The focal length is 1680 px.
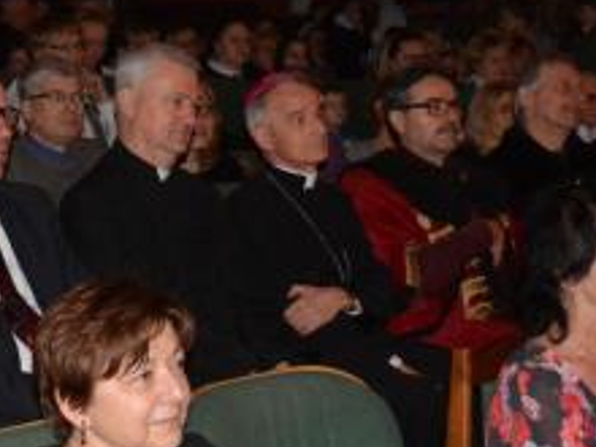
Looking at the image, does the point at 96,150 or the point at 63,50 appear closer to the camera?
the point at 96,150

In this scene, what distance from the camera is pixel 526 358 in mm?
2774

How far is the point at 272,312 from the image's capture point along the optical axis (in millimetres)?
3833

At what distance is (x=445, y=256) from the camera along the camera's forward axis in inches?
163

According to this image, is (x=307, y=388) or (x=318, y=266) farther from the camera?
(x=318, y=266)

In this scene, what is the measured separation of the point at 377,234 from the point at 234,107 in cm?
304

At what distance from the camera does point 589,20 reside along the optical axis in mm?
9610

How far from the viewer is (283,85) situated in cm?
396

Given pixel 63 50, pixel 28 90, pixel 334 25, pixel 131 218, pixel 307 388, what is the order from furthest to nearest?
pixel 334 25 > pixel 63 50 > pixel 28 90 > pixel 131 218 > pixel 307 388

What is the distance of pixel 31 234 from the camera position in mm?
3381

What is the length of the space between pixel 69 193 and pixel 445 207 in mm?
1136

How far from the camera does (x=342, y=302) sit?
12.5 ft

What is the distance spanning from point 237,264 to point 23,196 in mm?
602

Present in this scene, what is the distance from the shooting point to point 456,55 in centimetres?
752

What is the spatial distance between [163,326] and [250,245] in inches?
71.3

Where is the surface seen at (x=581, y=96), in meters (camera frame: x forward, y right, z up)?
(5.05, 0.82, 0.37)

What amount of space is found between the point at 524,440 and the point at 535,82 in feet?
7.97

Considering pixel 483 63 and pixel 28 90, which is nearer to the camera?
pixel 28 90

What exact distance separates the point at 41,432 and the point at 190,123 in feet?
5.02

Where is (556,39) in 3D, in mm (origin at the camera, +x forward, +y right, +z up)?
(9117, 1345, 963)

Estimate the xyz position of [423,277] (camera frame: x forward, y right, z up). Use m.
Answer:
(4.18, 0.30, -0.13)

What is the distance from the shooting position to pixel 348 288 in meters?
3.95

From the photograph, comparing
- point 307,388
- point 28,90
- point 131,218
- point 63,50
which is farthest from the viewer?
point 63,50
